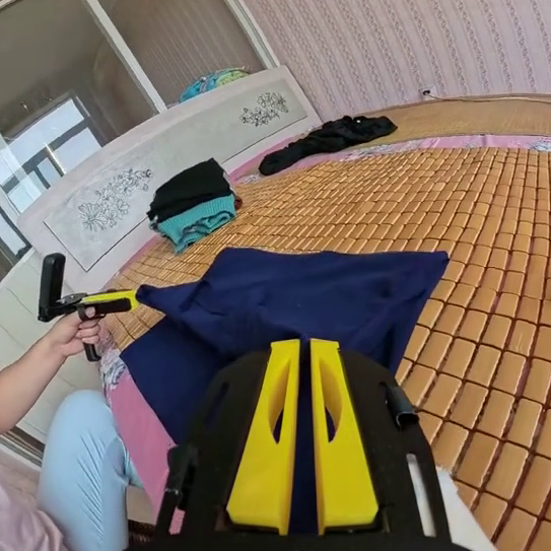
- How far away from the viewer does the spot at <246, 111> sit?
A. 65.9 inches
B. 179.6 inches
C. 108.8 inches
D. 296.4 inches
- A.
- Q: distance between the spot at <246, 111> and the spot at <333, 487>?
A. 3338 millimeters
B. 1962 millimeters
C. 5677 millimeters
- B.
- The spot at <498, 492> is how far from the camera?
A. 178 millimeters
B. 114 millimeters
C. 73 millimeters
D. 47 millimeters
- B.
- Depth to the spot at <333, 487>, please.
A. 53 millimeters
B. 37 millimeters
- A.
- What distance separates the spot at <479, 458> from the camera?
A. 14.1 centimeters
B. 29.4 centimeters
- A.
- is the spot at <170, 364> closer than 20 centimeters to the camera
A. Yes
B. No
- B.
